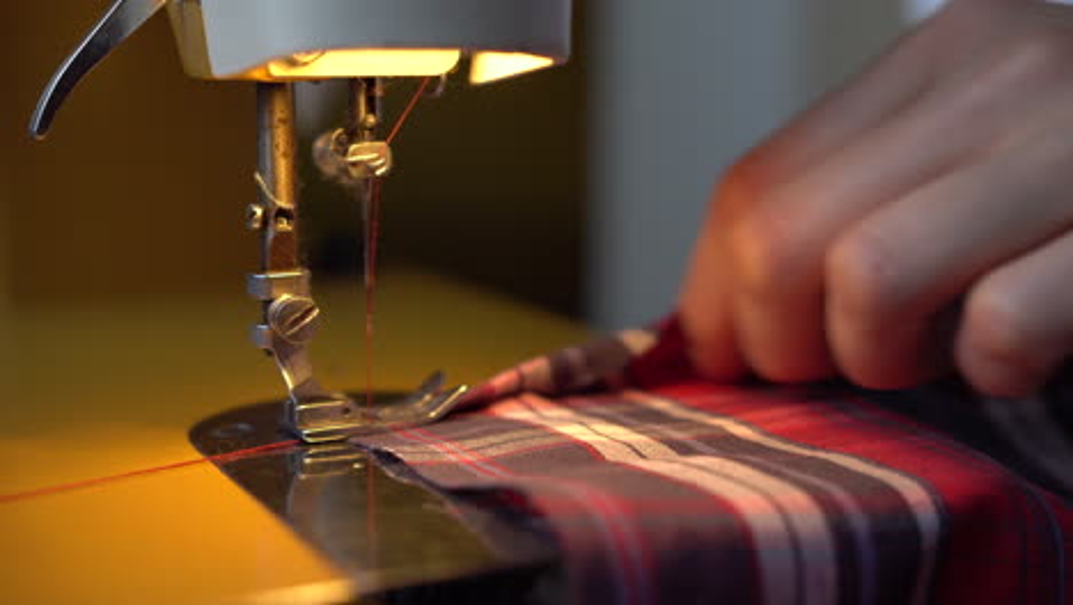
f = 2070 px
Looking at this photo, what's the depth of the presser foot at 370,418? 0.323 meters
